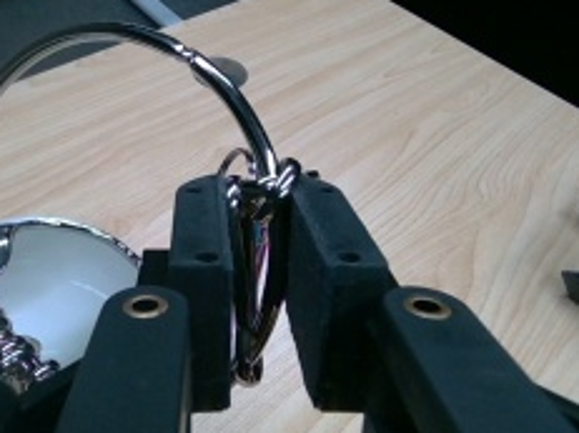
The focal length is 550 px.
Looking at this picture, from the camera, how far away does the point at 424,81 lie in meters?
0.530

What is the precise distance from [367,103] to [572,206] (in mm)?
178

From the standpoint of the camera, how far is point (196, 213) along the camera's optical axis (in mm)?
91

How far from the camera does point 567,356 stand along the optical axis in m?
0.370

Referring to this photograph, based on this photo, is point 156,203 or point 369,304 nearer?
point 369,304

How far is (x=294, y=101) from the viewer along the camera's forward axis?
1.551 feet

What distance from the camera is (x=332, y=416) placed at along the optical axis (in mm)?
308

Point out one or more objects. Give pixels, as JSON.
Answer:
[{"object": "large shiny metal key ring", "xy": [83, 116]}, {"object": "metal clasp", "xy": [6, 344]}]

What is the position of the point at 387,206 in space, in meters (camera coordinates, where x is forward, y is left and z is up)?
(0.417, -0.069, 0.008)

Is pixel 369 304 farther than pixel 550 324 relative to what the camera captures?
No

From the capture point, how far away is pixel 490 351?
0.219 ft

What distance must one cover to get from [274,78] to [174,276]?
0.432 meters

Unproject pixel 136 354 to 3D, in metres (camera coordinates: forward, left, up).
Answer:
(0.061, 0.017, -0.016)

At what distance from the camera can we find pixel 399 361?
0.224ft

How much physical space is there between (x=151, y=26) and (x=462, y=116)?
129.5 cm

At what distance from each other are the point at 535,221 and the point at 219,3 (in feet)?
5.035

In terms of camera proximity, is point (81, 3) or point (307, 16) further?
point (81, 3)

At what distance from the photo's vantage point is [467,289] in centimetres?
38.5
